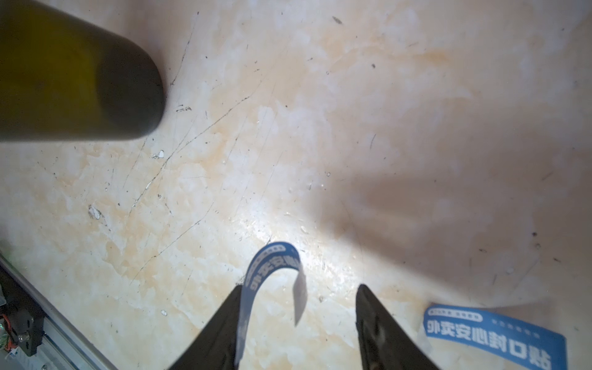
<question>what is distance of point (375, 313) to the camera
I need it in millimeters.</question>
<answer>82 millimeters</answer>
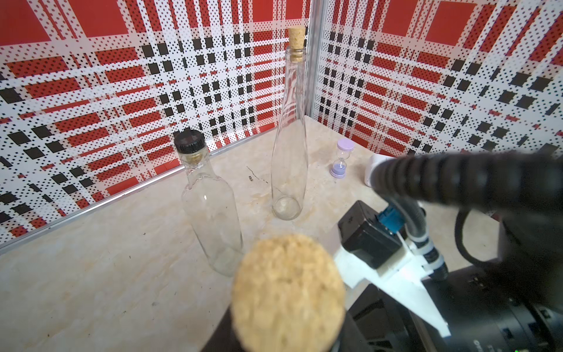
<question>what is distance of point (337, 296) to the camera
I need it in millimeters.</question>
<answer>64 millimeters</answer>
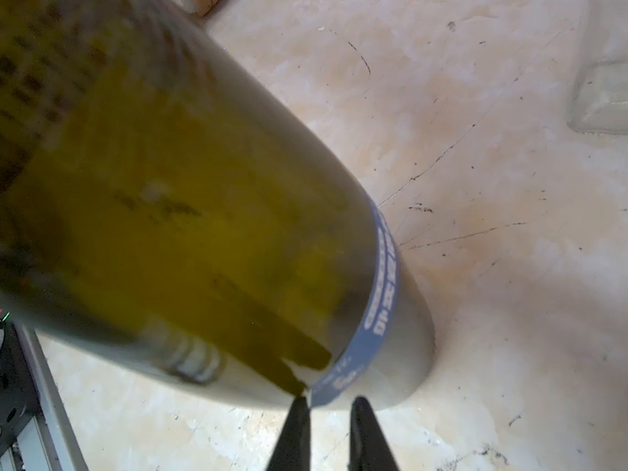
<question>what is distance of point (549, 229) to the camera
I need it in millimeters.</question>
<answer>215 millimeters</answer>
